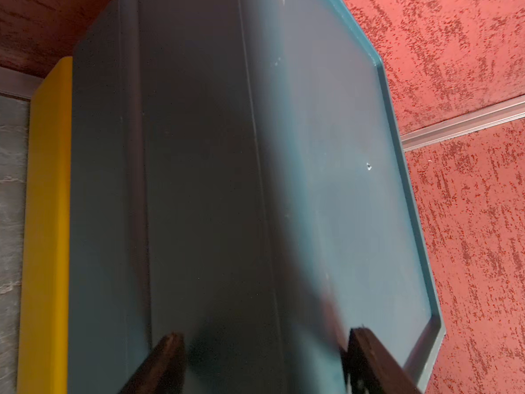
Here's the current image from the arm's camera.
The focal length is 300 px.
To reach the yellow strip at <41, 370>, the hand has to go left.
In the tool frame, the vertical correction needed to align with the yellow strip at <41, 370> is 7.4 cm down.
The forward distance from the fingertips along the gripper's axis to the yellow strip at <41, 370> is 3.8 cm.
